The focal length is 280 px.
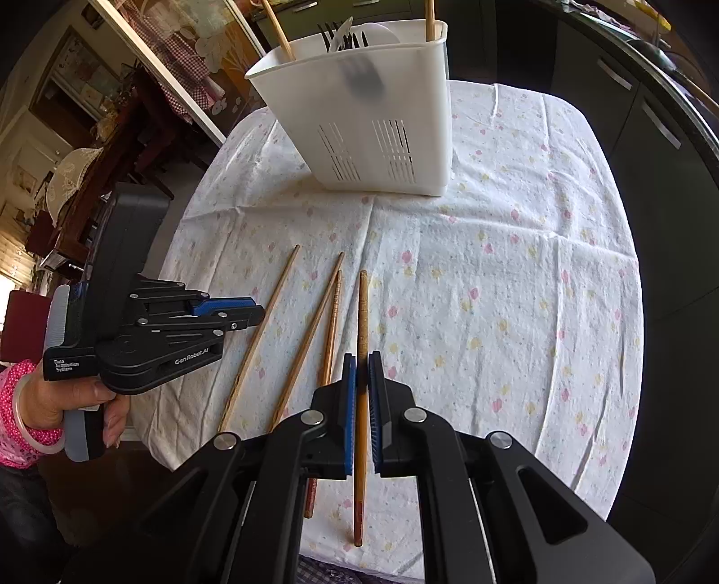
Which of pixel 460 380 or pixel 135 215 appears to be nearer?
pixel 135 215

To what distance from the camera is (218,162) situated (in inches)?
15.09

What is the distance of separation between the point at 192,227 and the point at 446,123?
13.94 inches

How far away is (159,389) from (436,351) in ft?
1.077

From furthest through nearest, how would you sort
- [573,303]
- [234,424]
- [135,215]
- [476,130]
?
[476,130]
[234,424]
[573,303]
[135,215]

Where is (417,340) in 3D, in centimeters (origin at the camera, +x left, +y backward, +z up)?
(-4.7, -21.2, -3.4)

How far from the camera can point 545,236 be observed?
0.662 ft

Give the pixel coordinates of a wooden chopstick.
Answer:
(362,310)

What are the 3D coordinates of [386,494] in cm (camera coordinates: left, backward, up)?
(-2.3, -17.8, -15.6)

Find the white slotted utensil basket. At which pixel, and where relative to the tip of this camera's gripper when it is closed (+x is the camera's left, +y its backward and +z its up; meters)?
(373, 117), offset (-0.010, -0.039, 0.165)

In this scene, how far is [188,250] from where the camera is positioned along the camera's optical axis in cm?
33.0

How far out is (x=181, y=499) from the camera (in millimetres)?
45

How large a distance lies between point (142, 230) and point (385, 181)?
20.8cm

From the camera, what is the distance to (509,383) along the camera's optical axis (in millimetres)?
181

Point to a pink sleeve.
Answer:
(7, 423)

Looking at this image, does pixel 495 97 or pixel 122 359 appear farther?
pixel 495 97

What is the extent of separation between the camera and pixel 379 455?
0.070 metres

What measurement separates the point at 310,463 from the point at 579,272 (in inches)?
9.81

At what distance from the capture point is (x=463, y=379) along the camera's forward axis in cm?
19.3

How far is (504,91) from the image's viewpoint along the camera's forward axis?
0.894ft
